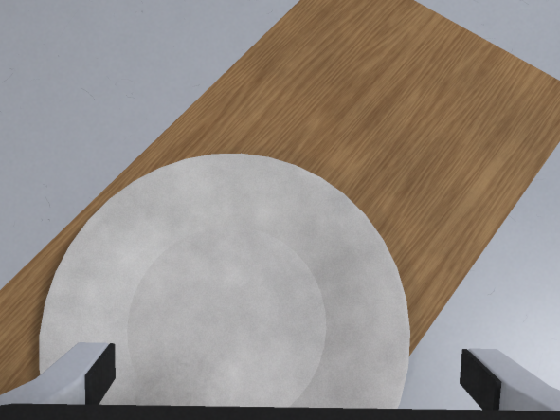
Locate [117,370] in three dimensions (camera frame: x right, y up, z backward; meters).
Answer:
(-0.106, -0.104, -0.286)

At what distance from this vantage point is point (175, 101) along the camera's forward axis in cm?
36.7

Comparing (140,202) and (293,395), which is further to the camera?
(140,202)

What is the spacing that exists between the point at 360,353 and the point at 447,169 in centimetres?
15.5

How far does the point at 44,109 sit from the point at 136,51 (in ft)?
0.304

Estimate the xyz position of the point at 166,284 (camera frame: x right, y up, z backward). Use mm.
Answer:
(-79, -52, -309)

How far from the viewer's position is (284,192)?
0.320m

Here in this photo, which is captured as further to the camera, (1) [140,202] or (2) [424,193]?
(2) [424,193]

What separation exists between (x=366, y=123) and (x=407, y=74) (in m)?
0.060

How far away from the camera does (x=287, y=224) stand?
32.0cm

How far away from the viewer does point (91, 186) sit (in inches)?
13.41

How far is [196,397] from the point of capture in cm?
28.3

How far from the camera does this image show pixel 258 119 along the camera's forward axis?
14.18 inches

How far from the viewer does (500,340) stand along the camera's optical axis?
0.299m

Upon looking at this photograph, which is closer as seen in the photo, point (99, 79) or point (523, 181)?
point (523, 181)

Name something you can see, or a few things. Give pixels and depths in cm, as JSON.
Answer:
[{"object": "plate", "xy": [234, 291], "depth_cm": 30.7}]

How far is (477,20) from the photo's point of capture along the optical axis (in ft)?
1.294

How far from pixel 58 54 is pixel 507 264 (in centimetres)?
40.1
